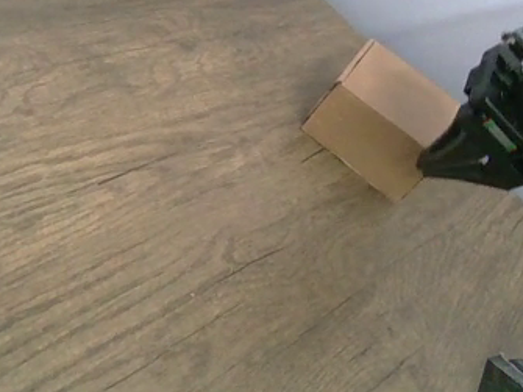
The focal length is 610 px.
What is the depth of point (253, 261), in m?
0.444
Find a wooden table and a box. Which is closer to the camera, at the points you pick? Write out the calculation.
Wooden table: pixel (77, 108), depth ≈ 46.8 cm
Box: pixel (375, 116), depth ≈ 51.5 cm
Depths: 46.8 < 51.5
Closer to the camera: wooden table
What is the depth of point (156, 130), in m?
0.487
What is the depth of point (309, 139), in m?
0.557
